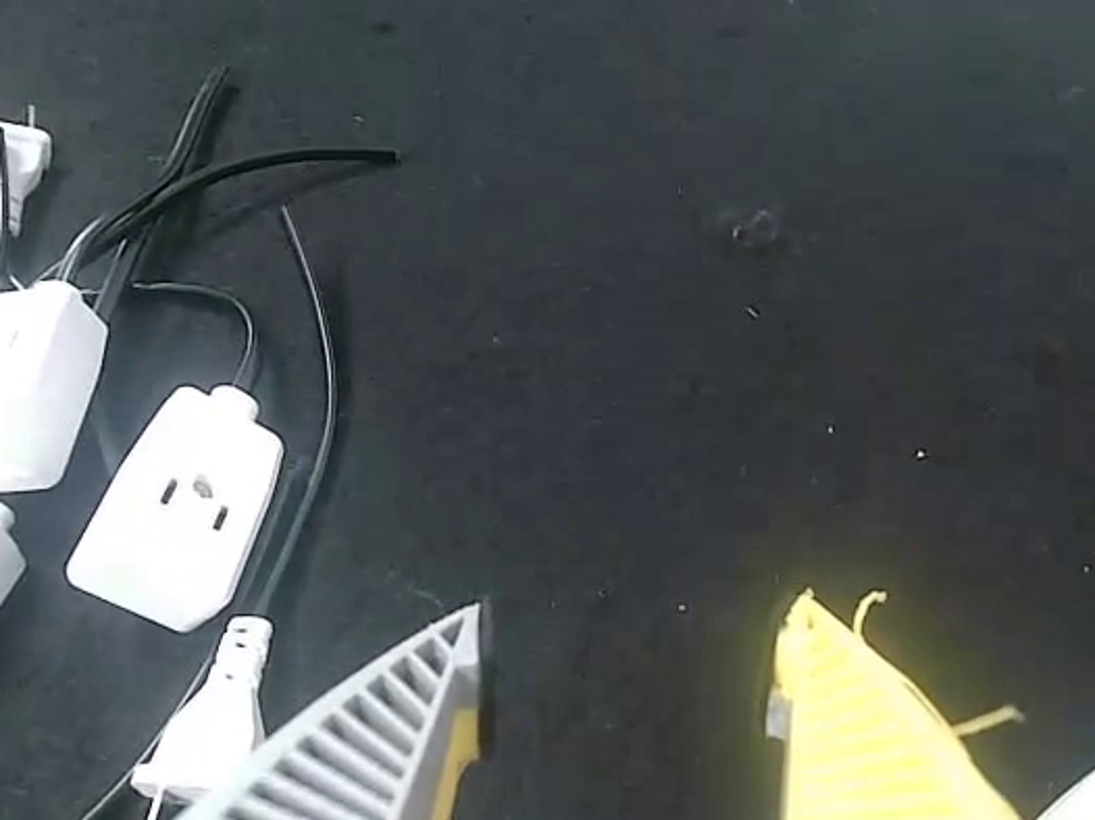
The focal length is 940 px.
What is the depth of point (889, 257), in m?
0.293
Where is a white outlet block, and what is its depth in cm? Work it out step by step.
Location: (173, 508)
Edge pixels: (134, 612), (243, 392)
Size in the image = √((243 − 134)² + (612 − 392)²) = 246 px
Actual size ≈ 5.7 cm
Depth = focal length × actual size / size in the image = 940 × 5.7 / 246 = 21.8 cm
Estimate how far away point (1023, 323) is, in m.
0.275
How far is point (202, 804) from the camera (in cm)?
8.8
